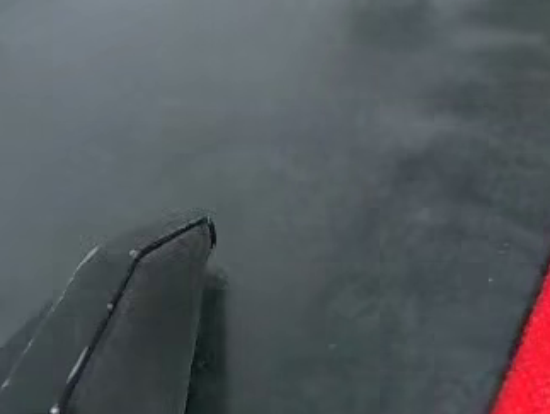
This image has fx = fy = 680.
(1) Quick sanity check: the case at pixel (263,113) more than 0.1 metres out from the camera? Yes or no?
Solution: Yes.
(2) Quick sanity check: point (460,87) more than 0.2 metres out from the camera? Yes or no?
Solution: No.
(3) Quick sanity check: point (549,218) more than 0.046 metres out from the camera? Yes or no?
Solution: Yes.
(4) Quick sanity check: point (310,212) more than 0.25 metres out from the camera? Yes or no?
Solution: No.
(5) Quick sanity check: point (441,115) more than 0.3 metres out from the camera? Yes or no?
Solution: No.
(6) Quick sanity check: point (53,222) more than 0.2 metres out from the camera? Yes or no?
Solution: No.
